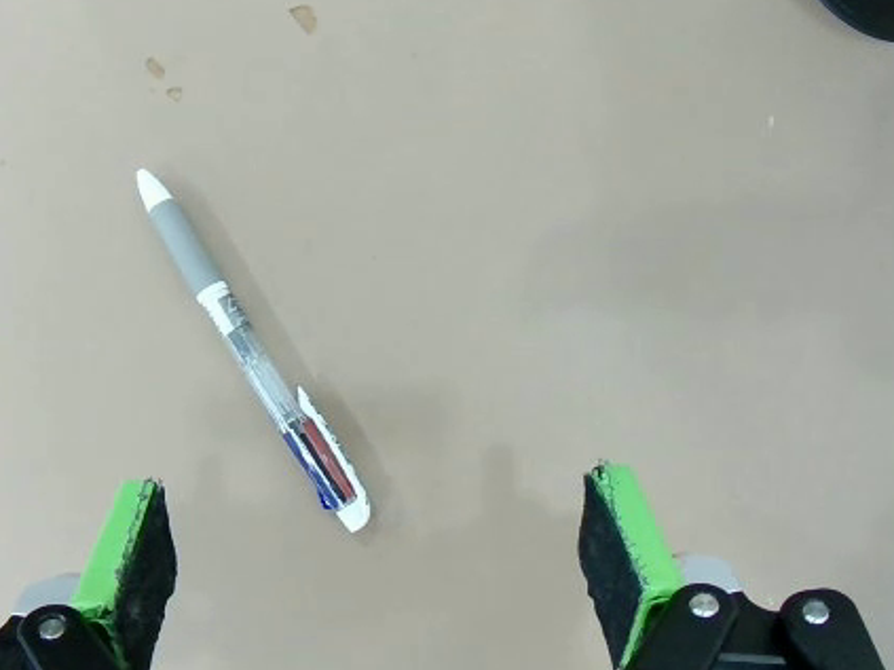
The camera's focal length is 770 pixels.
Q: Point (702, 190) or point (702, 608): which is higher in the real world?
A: point (702, 608)
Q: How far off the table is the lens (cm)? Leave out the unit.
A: 24.5
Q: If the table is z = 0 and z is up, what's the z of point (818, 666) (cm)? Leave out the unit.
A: 15.4
